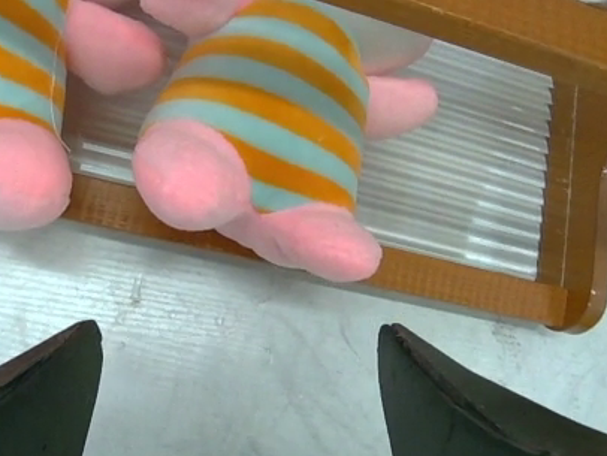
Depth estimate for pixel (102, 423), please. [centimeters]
24.8 centimeters
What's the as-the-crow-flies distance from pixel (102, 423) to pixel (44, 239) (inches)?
3.4 inches
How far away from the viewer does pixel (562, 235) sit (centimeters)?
31.9 centimeters
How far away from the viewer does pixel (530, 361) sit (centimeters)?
32.0 centimeters
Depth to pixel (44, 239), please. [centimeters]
25.7 centimeters
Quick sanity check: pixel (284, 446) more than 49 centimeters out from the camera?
No
